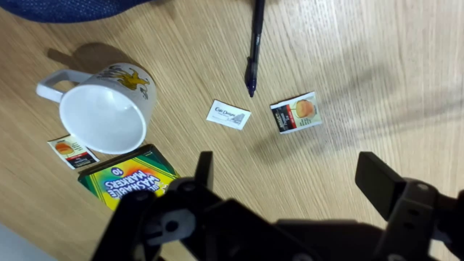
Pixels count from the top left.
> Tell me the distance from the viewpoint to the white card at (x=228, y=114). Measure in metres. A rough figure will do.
0.40 metres or so.
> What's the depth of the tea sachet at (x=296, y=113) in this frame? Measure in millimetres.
It's 392 millimetres away.
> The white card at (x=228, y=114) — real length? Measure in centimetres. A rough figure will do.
I'd guess 6 centimetres.
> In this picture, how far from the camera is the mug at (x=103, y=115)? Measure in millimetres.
I'd say 357 millimetres.
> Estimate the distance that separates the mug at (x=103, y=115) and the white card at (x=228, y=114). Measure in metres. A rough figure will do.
0.17 metres
